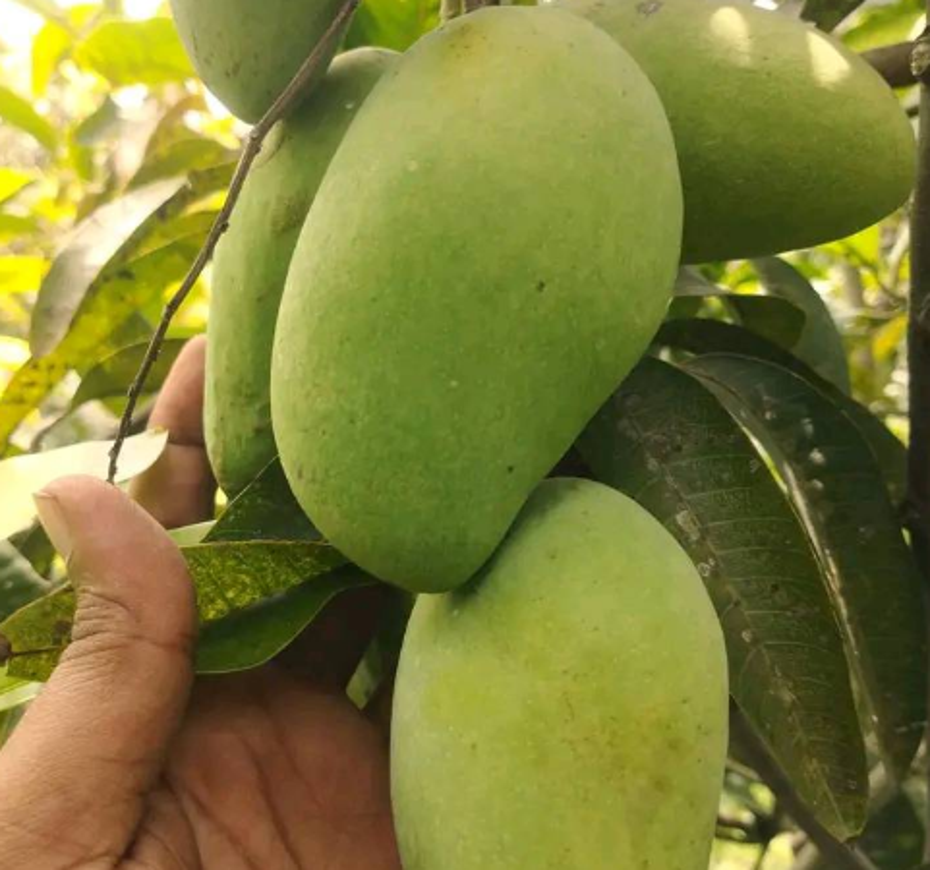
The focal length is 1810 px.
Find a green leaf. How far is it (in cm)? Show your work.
Pixel: (745, 577)
Opposite edges: (640, 364), (861, 824)
Span in pixels = sqrt((861 - 640)^2 + (824 - 364)^2) = 510 px
True span: about 10.5 cm
Depth = focal length * true span / span in pixels = 1810 * 10.5 / 510 = 37.3 cm
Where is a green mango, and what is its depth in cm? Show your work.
Pixel: (267, 265)
Opposite edges: (221, 486), (341, 57)
Span in pixels = sqrt((341 - 221)^2 + (486 - 57)^2) = 445 px
True span: about 9.0 cm
Depth = focal length * true span / span in pixels = 1810 * 9.0 / 445 = 36.6 cm
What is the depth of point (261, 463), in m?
0.373
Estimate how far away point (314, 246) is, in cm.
32.9
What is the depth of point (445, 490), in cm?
32.0
